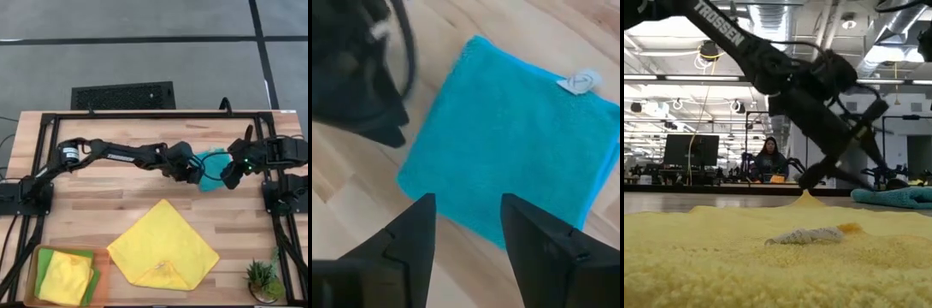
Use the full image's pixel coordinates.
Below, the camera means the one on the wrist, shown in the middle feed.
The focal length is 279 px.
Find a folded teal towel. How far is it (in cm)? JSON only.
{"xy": [510, 154], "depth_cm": 24.7}
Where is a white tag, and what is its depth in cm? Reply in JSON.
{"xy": [578, 81], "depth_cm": 24.8}
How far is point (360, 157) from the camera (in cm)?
27.7
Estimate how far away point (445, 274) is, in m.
0.246
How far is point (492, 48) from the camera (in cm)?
26.2
